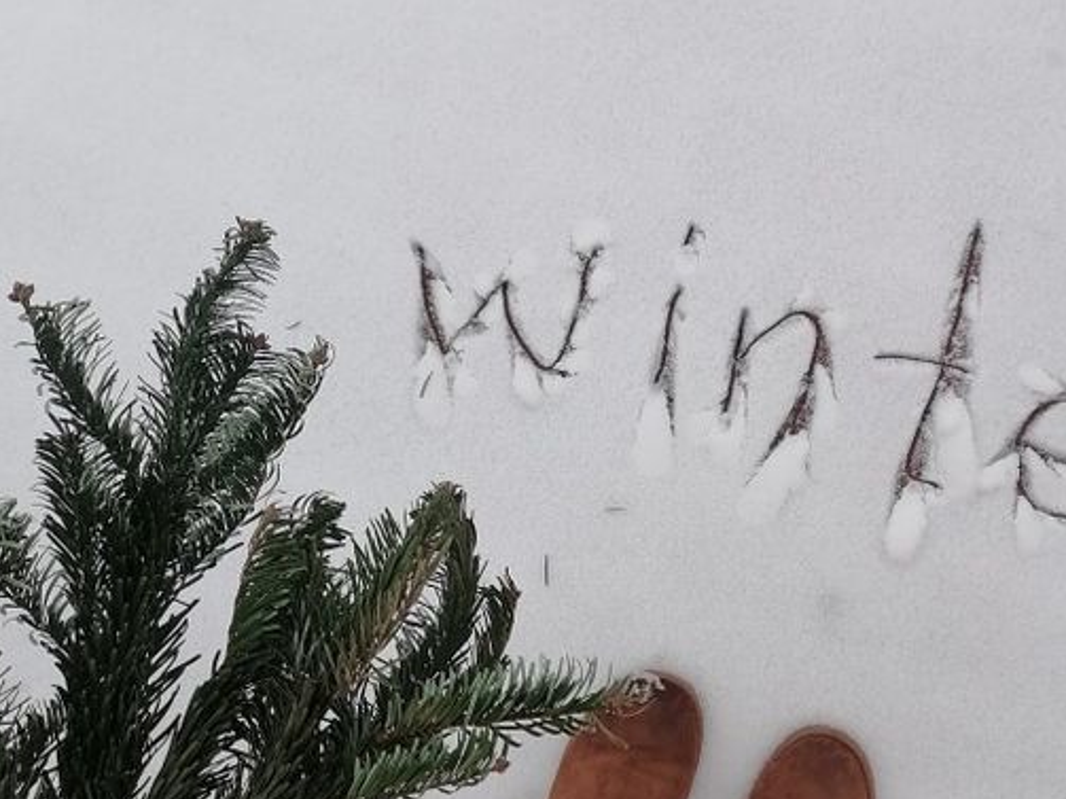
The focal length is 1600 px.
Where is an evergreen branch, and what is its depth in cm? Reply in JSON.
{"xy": [204, 346], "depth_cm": 73.5}
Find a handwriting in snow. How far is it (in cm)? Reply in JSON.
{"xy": [814, 407], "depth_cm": 116.4}
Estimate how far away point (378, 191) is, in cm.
117.8
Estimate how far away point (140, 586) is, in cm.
70.5
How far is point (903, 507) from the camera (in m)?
1.158
